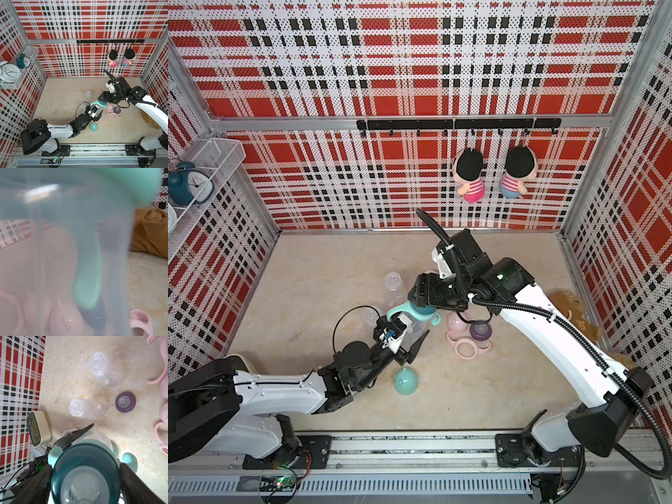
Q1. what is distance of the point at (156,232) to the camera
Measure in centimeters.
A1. 43.5

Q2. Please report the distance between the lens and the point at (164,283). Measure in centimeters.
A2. 41.6

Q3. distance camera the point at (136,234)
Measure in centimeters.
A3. 47.9

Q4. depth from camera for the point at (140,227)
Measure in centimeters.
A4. 46.2

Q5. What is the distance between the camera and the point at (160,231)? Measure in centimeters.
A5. 43.1

